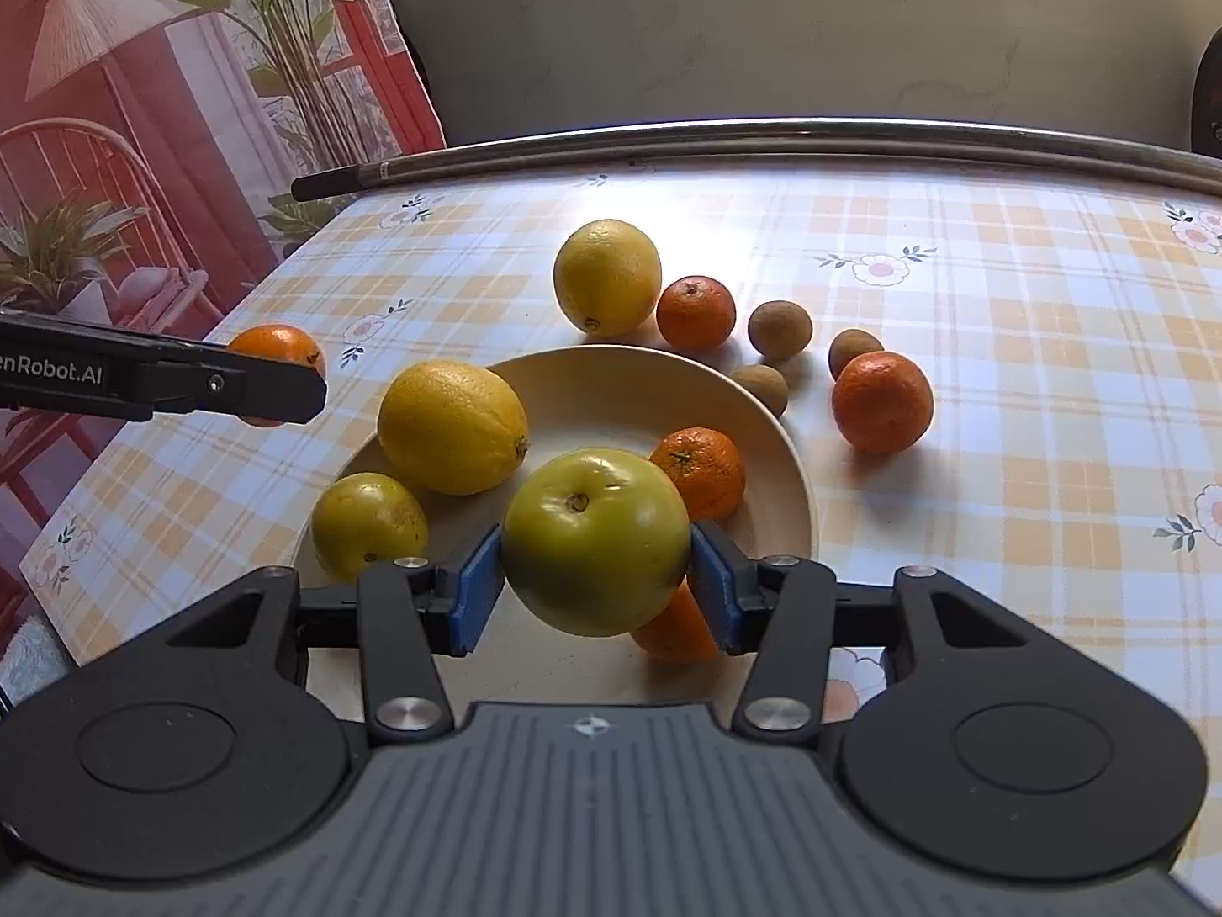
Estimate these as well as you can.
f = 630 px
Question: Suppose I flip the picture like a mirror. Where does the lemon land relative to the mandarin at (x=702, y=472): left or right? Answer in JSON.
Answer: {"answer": "right"}

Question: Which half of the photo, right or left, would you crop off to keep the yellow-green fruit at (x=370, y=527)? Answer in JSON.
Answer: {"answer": "right"}

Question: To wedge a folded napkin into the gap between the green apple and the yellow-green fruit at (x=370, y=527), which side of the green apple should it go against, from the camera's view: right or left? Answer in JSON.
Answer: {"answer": "left"}

